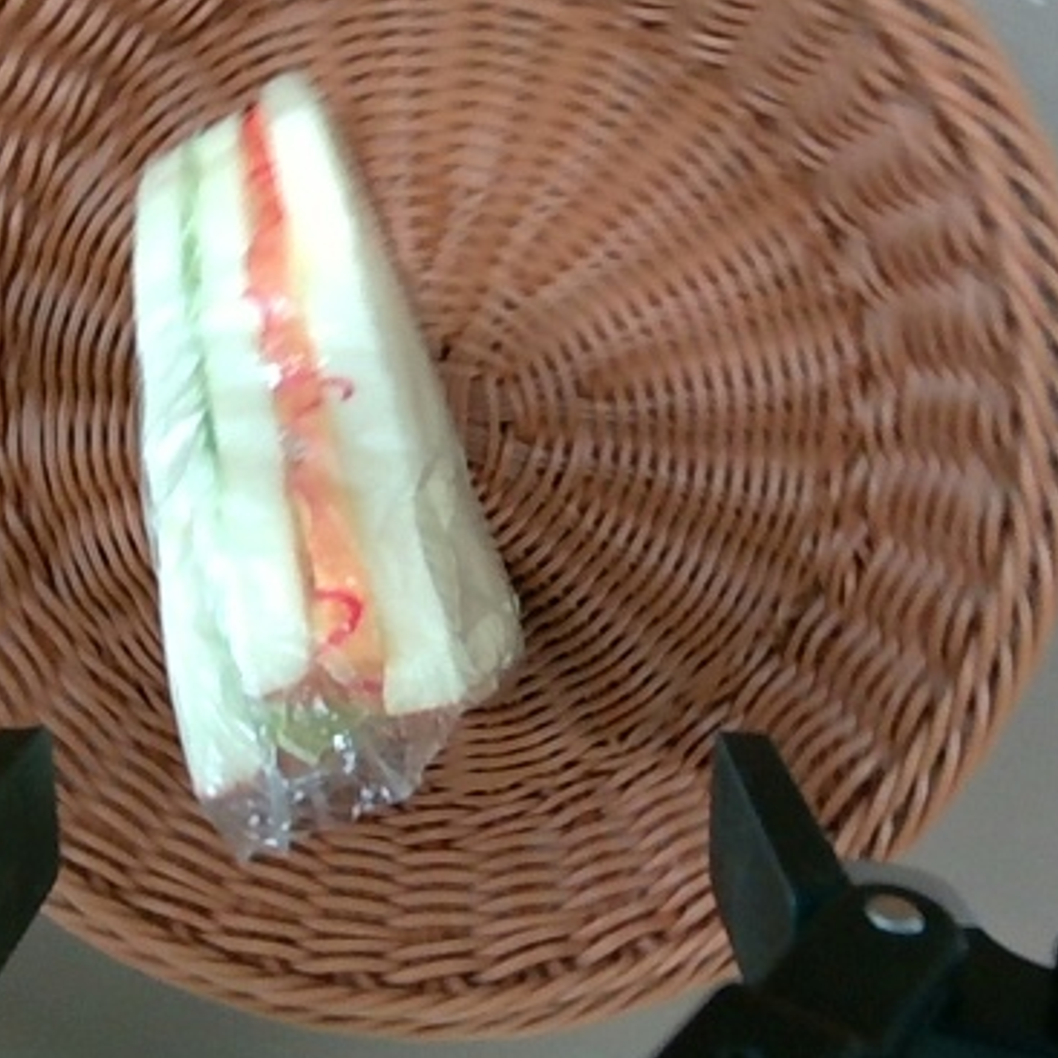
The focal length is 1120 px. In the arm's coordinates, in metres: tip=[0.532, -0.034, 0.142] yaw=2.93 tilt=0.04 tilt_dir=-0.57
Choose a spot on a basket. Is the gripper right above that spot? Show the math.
Basket: at (756, 263)
Spot straight below the gripper: (401, 711)
Error right in the picture ≈ 0.077 m
Error up in the picture ≈ 0.066 m
Picture right, in the arm's axes = (cos(yaw), sin(yaw)) = (cos(2.93), sin(2.93)) = (-0.978, 0.210)
Picture up, in the arm's axes = (-sin(yaw), cos(yaw)) = (-0.210, -0.978)
Move = error right × picture right + error up × picture up = 0.077 × (-0.978, 0.210) + 0.066 × (-0.210, -0.978) = (-0.089, -0.048) m
Goal = tip + move = (0.532, -0.034) + (-0.089, -0.048) = (0.443, -0.082) m
Distance to move = √((-0.089)² + (-0.048)²) = 0.101 m
Lined up (within 0.02 m)? 0.101 ≥ 0.02, so no
